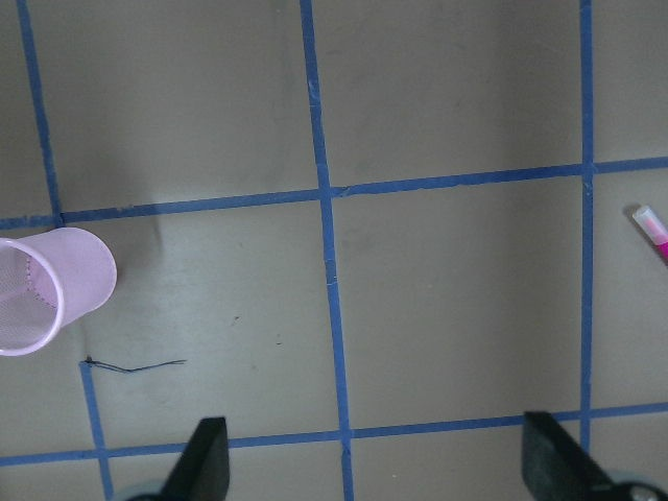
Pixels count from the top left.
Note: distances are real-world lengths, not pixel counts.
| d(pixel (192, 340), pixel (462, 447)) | 29 cm |
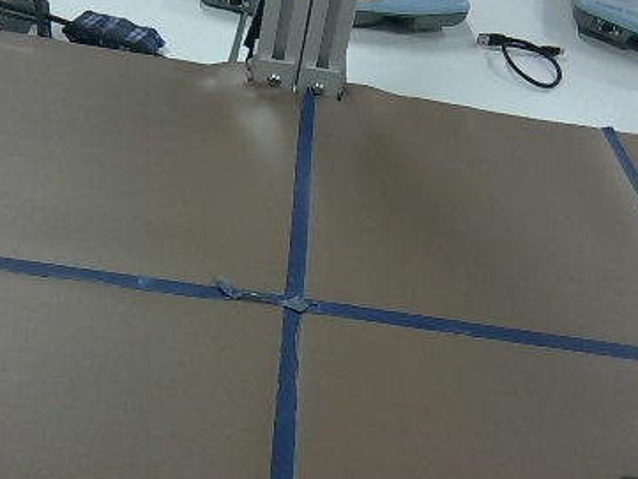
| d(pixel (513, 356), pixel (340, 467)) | 12 cm |
